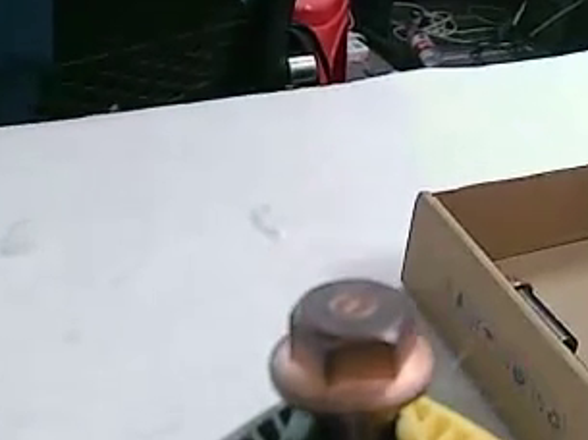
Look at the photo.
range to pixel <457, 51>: 247.5 centimeters
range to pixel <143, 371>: 36.7 centimeters
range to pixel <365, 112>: 56.0 centimeters
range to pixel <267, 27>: 91.3 centimeters
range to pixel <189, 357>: 37.4 centimeters
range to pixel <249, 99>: 57.1 centimeters
